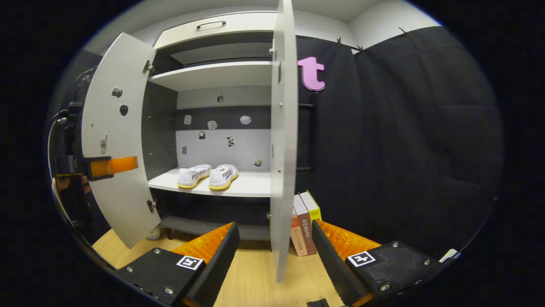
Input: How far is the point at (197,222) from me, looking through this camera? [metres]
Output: 0.512 metres
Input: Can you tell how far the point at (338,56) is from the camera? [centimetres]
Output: 80.1 centimetres
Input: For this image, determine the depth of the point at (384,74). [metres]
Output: 0.649 metres
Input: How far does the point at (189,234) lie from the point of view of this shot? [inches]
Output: 22.3 inches
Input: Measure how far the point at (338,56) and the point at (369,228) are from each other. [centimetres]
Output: 137.4 centimetres
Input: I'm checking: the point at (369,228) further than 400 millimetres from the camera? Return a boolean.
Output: True
